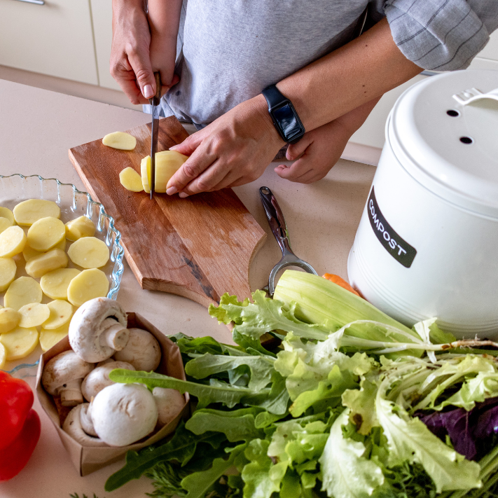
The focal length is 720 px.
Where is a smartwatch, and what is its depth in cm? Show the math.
Position in the image: (284, 115)
Edge pixels: (268, 87), (297, 141)
Apparent size = √((297 - 268)² + (141 - 87)²) = 61 px
Actual size ≈ 7.8 cm
Distance from the camera = focal length · actual size / apparent size = 720 · 7.8 / 61 = 92.1 cm
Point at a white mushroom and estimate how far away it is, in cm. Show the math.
Position in the image: (124, 413)
Edge pixels: (94, 423), (155, 403)
Apparent size = √((155 - 94)² + (423 - 403)²) = 64 px
Actual size ≈ 5.6 cm
Distance from the camera = focal length · actual size / apparent size = 720 · 5.6 / 64 = 63.0 cm
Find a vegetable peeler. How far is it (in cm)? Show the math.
Position in the image: (281, 239)
Edge pixels: (265, 185), (272, 296)
Apparent size = √((272 - 265)² + (296 - 185)²) = 111 px
Actual size ≈ 13.9 cm
Distance from the camera = focal length · actual size / apparent size = 720 · 13.9 / 111 = 90.2 cm
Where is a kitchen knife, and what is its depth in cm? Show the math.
Position in the image: (154, 130)
Edge pixels: (151, 197), (157, 71)
Apparent size = √((157 - 151)² + (197 - 71)²) = 126 px
Actual size ≈ 16.4 cm
Distance from the camera = focal length · actual size / apparent size = 720 · 16.4 / 126 = 93.7 cm
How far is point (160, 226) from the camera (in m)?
0.896
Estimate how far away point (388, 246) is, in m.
0.710
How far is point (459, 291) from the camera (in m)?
0.682
